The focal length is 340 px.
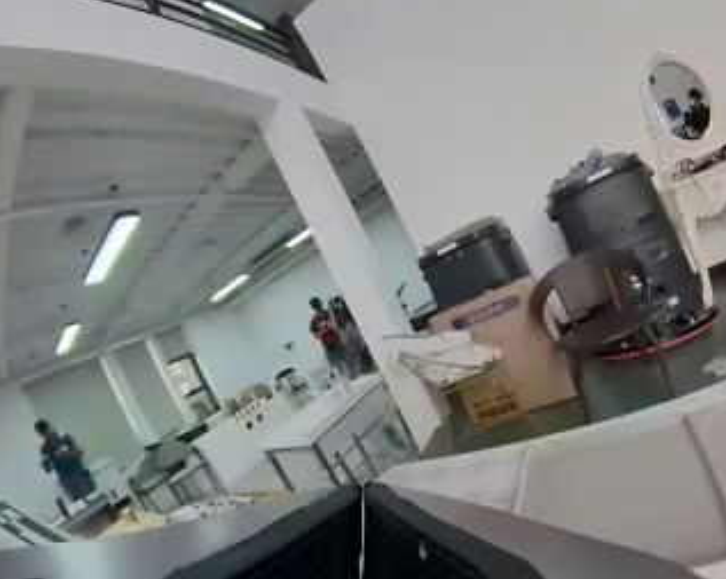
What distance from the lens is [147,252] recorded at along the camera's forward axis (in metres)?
3.301

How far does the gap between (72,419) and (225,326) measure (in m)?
2.699

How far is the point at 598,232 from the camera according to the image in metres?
1.468

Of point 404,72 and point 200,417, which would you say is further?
point 200,417

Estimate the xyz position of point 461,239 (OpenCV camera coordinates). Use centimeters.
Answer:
(51.0, -26.5, 176.7)

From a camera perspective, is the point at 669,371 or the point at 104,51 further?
the point at 669,371

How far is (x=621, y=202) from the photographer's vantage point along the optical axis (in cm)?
137.6

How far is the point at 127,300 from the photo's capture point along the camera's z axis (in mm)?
3931

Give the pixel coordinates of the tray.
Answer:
(690, 472)

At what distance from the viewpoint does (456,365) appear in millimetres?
1217

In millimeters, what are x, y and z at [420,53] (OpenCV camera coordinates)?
(414, -1721, 2280)

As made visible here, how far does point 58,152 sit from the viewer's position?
1505mm

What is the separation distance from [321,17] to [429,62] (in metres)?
1.084

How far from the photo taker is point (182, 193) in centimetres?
267.6

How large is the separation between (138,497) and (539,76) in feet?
17.963

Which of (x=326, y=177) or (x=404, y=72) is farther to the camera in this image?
(x=404, y=72)

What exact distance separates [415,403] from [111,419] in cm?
470.5

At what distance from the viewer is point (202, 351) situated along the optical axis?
17.893ft
